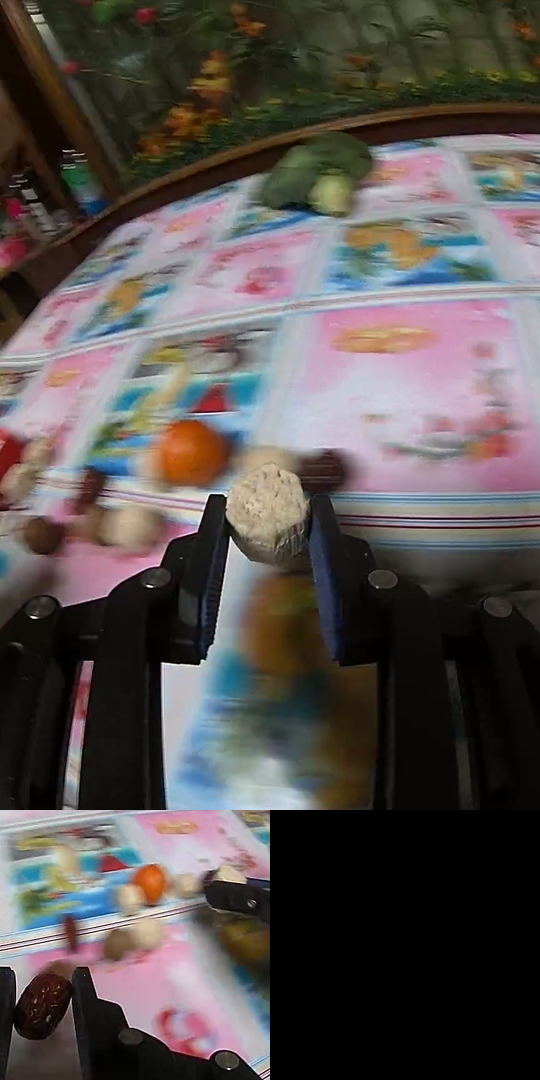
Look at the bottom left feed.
the spot at pixel (79, 1079) z-depth	175 mm.
farther from camera (the gripped dark date @ (43, 1005) vs the spot at pixel (161, 932))	The spot at pixel (161, 932).
the spot at pixel (228, 1042) depth	204 mm.
lens-to-spot at pixel (50, 814) distance	318 mm.
the gripped dark date @ (43, 1005) / the spot at pixel (257, 856) distance	308 mm.
estimated depth of the spot at pixel (15, 860)	269 mm.
the spot at pixel (257, 856) range from camera	336 mm.
the spot at pixel (116, 856) observed depth	293 mm.
